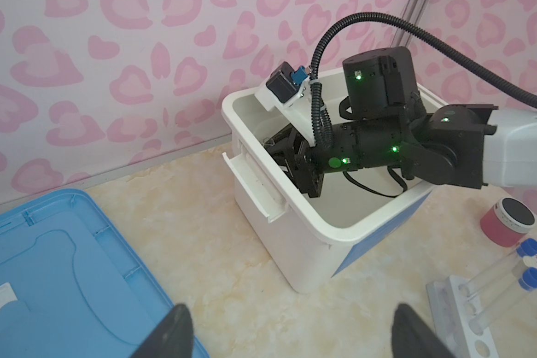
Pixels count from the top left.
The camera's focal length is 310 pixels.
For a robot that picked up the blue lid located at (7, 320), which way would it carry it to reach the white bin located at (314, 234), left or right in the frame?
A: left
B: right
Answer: B
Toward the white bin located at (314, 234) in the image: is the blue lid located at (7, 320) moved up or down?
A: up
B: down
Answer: A
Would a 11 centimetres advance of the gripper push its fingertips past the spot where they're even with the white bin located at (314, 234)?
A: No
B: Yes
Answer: A
